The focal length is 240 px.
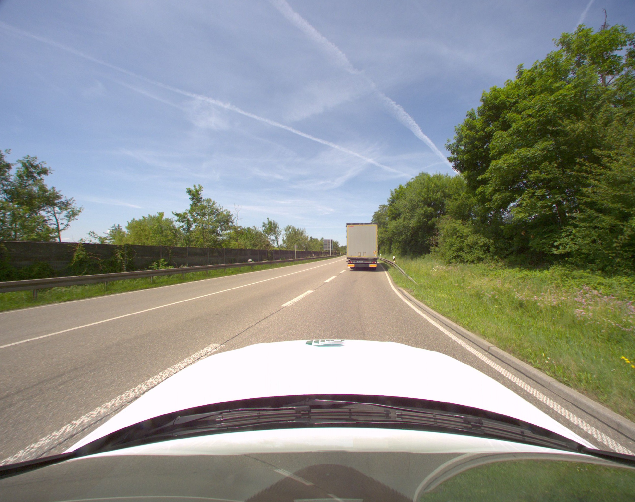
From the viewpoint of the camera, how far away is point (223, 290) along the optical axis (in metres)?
10.2

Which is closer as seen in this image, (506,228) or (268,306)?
(268,306)

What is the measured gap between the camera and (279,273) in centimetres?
1823

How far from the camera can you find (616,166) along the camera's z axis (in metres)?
9.14

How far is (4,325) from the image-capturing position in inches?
211

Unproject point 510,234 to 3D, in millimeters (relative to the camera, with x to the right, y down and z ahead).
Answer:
(13538, -1043, 17065)

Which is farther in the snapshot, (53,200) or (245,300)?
(53,200)

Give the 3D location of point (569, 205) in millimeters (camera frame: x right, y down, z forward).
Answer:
(11934, -2087, 11442)

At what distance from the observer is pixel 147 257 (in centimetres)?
1296

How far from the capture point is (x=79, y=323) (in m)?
5.33

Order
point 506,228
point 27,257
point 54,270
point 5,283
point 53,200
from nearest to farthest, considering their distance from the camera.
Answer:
point 5,283 → point 27,257 → point 54,270 → point 53,200 → point 506,228

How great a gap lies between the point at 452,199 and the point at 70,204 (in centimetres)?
2772

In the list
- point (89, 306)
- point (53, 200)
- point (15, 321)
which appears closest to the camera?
point (15, 321)

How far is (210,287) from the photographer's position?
11062mm

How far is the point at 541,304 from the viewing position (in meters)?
5.48

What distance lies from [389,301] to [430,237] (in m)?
23.8

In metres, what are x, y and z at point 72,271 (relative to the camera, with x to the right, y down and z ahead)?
(-10.10, 0.87, 9.62)

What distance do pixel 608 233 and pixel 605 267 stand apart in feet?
5.42

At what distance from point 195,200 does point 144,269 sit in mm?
15386

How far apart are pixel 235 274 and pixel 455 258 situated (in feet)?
58.2

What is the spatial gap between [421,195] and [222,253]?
2410 cm

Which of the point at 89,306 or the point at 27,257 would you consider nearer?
the point at 89,306

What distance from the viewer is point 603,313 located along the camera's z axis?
15.7 feet
